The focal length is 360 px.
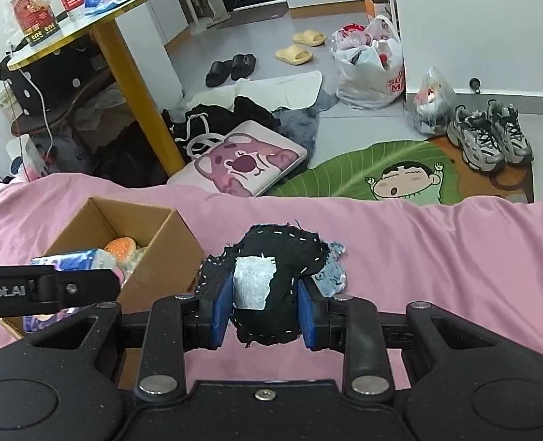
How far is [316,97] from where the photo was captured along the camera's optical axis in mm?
1431

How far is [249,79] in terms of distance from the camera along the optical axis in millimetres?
1676

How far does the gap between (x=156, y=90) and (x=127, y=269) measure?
143.9cm

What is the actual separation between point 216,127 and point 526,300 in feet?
3.86

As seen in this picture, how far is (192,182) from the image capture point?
109.2 cm

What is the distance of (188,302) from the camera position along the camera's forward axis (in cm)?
9.7

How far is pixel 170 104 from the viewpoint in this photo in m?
1.70

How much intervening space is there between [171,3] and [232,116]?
1.76 m

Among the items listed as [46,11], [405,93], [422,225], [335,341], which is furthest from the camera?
[405,93]

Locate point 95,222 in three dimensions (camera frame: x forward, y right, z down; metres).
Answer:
(0.425, -0.225, 0.005)

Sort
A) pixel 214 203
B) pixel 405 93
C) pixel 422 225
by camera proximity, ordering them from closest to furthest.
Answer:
1. pixel 422 225
2. pixel 214 203
3. pixel 405 93

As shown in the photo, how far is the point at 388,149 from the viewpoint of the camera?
3.673 ft

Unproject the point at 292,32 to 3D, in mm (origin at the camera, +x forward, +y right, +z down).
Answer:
(2050, 138, -1179)

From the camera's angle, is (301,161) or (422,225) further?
(301,161)

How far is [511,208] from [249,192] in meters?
0.78

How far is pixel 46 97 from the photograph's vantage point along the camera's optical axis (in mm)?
1096

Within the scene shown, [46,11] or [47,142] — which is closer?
[46,11]

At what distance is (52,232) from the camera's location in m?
0.54

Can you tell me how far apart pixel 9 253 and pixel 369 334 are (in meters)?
0.69

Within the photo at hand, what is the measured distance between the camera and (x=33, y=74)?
102.4 centimetres

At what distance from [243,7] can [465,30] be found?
2294mm

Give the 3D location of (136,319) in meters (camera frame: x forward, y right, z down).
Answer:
(0.092, -0.037, 0.028)
